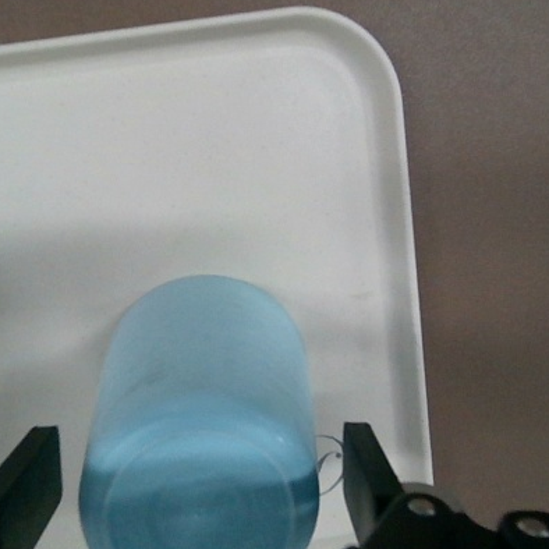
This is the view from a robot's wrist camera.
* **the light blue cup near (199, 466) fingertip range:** 4.9 cm.
